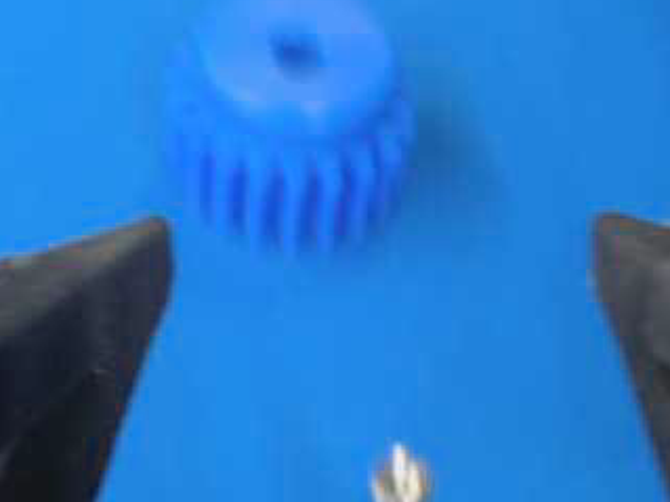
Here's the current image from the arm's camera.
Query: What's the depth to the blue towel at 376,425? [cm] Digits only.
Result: no blue towel in view
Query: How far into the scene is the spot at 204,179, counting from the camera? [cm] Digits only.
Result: 34.9
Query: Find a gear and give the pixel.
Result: 292,116
